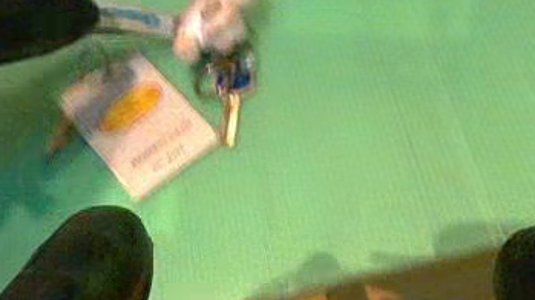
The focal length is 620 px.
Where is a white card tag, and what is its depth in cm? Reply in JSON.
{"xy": [140, 124], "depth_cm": 30.7}
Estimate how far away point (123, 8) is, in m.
0.32
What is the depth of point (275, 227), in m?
0.27
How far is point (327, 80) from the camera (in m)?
0.30
